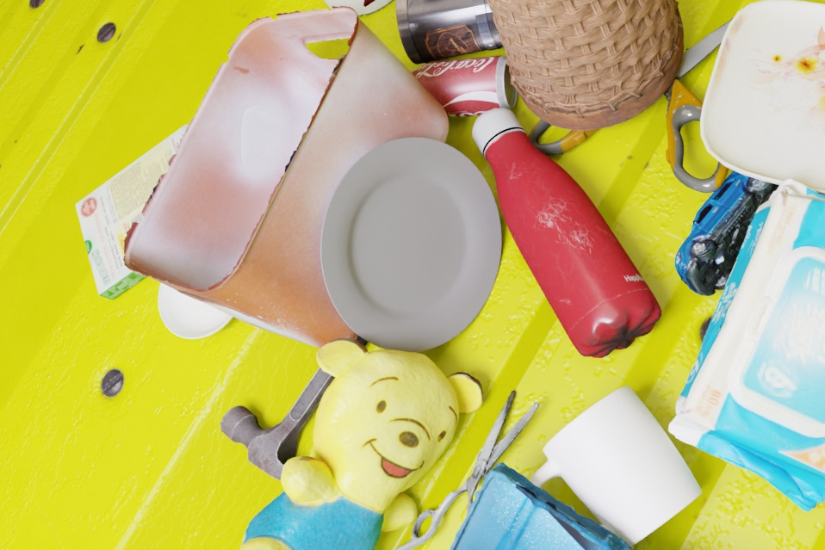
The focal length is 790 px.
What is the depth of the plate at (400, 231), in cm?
65.9
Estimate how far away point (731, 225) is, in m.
0.595
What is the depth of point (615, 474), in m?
0.530
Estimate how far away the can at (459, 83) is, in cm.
75.2
